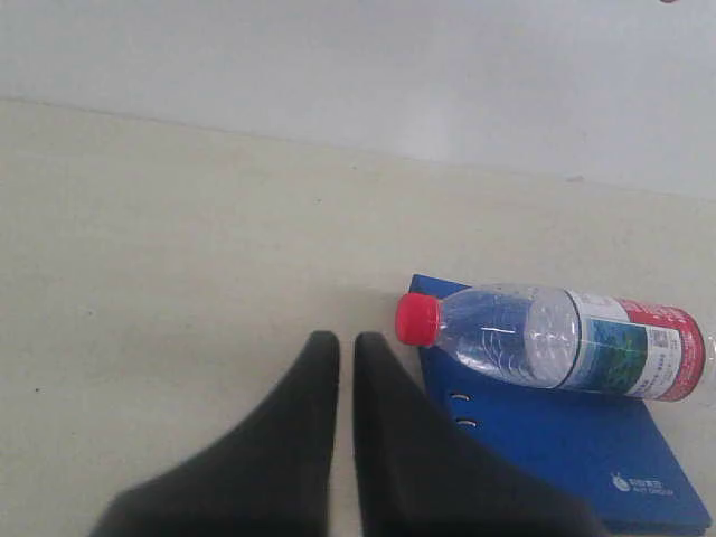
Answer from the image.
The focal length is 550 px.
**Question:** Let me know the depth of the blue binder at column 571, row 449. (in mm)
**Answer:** I'd estimate 333 millimetres.

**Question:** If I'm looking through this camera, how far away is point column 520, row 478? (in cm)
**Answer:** 5.8 centimetres.

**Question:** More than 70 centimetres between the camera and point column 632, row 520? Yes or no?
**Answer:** no

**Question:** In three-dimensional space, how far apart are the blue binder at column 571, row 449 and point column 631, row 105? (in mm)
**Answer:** approx 481 millimetres

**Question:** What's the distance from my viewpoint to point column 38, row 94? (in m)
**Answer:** I'd estimate 0.641 metres.

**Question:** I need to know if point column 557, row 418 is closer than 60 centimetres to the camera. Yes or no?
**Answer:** yes

